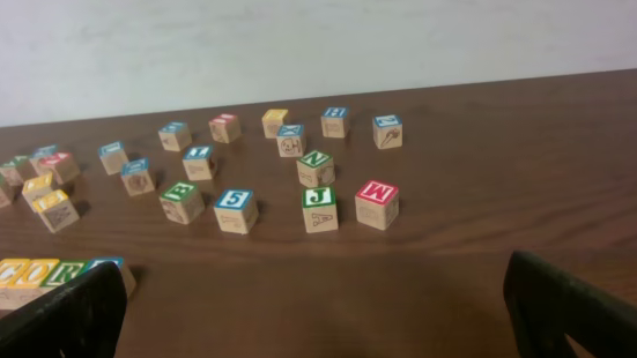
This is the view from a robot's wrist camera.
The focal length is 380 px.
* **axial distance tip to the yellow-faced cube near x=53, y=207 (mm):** 263
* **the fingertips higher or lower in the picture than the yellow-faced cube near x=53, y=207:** lower
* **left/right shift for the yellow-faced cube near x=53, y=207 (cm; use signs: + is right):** -27.0
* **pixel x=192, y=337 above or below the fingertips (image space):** below
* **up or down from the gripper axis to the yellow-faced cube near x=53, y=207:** down
